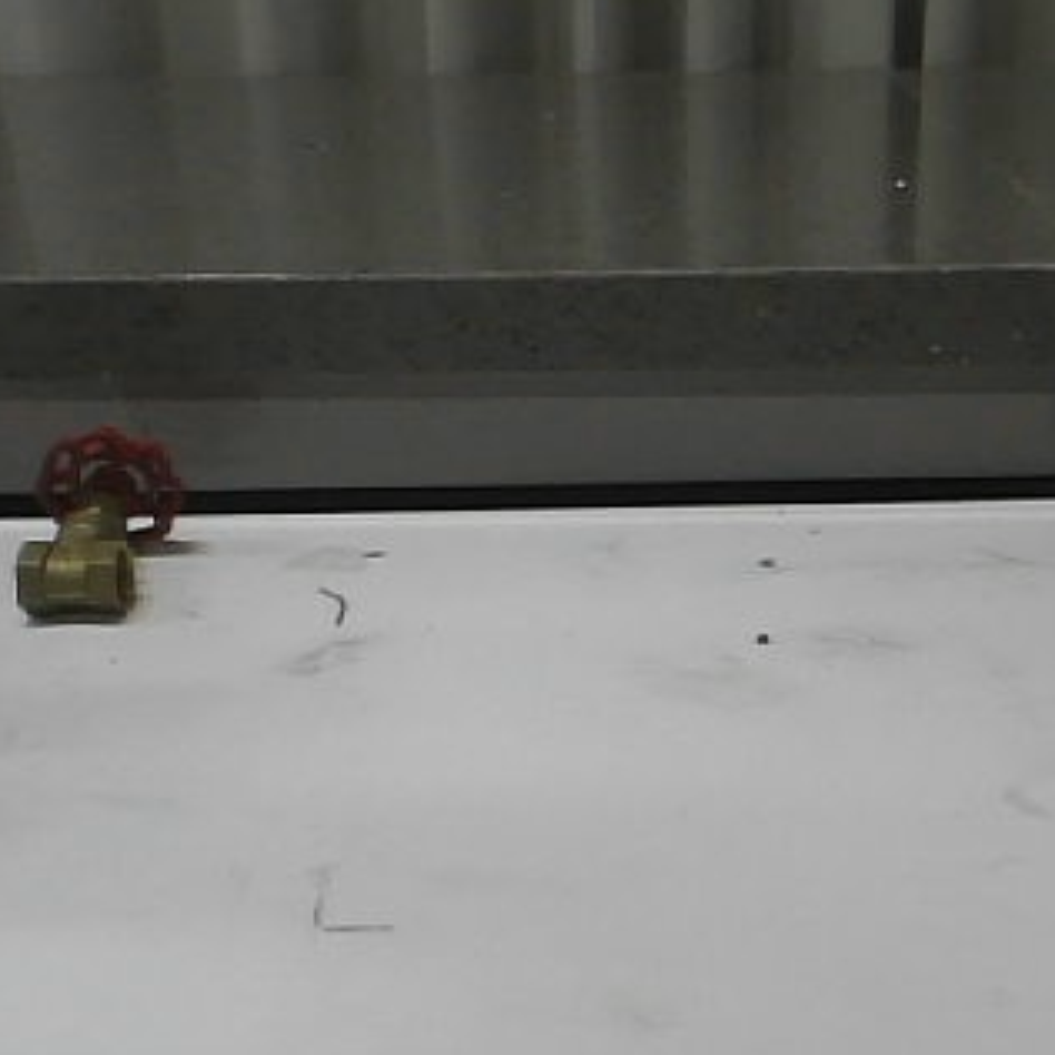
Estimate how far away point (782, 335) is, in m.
0.625
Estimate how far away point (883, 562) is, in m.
0.606
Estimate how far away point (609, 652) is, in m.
0.543
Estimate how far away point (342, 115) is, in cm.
125.9
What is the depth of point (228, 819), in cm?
44.9
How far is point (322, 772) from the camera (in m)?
0.472
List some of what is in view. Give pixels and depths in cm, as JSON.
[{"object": "brass valve red handwheel", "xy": [105, 489], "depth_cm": 59.8}, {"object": "grey stone countertop", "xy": [268, 225], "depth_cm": 125.5}]
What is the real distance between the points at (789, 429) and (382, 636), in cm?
19.6
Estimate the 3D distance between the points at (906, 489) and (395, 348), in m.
0.210
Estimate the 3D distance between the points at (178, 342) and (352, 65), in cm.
73.3
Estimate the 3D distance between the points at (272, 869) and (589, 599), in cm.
18.8
